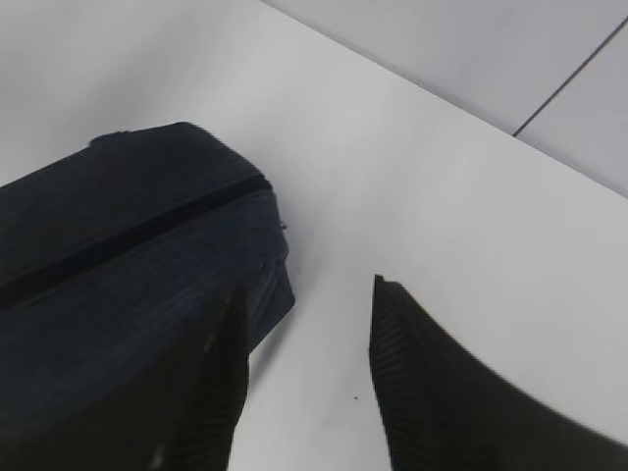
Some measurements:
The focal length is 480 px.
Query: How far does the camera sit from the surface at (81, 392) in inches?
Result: 8.0 inches
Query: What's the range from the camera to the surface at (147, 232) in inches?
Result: 9.2 inches
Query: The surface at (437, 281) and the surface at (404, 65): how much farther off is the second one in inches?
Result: 2.8 inches
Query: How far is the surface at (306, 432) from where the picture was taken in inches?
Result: 14.9 inches
